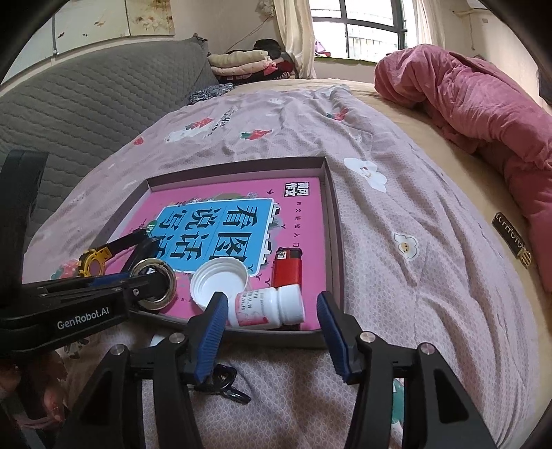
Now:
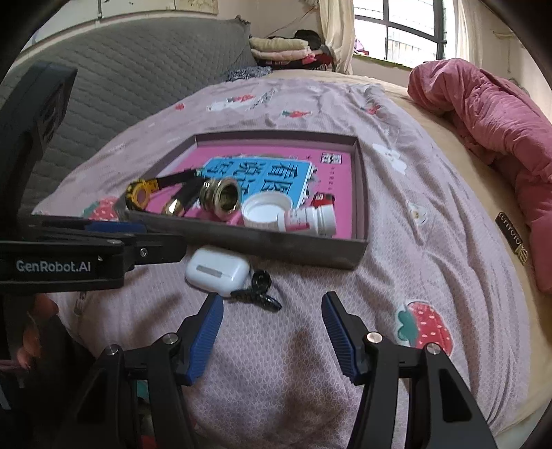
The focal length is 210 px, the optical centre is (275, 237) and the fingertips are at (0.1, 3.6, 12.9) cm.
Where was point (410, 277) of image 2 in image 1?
[403, 341]
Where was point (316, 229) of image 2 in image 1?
[276, 320]
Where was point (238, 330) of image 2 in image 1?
[210, 425]
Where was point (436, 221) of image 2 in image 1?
[430, 252]
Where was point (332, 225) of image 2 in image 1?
[297, 314]
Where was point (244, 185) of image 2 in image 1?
[196, 244]
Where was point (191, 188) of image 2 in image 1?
[142, 253]
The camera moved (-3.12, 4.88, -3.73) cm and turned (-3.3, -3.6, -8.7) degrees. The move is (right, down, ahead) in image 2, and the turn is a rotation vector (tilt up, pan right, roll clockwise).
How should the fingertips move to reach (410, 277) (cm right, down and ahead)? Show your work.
In image 1: (403, 341)
Lens distortion: too large to triangulate
Depth by eye ≈ 15.9 cm
Right of the camera ≈ 12.2 cm
Down from the camera ≈ 3.6 cm
From the fingertips = (right, down, depth) - fingertips = (12.2, 3.6, 15.9) - (0.1, 3.6, 12.9) = (12.1, 0.0, 3.0) cm
Would the fingertips close on that exact spot? no
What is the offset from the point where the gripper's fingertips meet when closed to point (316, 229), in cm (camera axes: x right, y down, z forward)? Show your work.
In image 1: (276, 320)
Lens distortion: small
Without the rotation = (276, 320) rotated by (3.3, 3.6, 8.7) degrees = (278, 307)
Parallax in y = 307 - 229 = 78 px
Pixels from centre = 307 - 237 = 70 px
Depth = (focal length · move down - pixels from centre · move ahead) / parallax = (210 · 4.88 - 70 · (-3.73)) / 78 = (1024.8 - (-261.1)) / 78 = 1285.9 / 78 = 16.5 cm
Right of the camera = (x - centre x) · depth / focal length = (316 - 275) · 16.5 / 210 = 3.2 cm
Down from the camera = (y - centre y) · depth / focal length = (229 - 237) · 16.5 / 210 = -0.6 cm
From the fingertips = (right, down, depth) - fingertips = (3.2, -0.6, 16.5) - (0.1, 3.6, 12.9) = (3.1, -4.2, 3.6) cm
Would the fingertips close on that exact spot? no
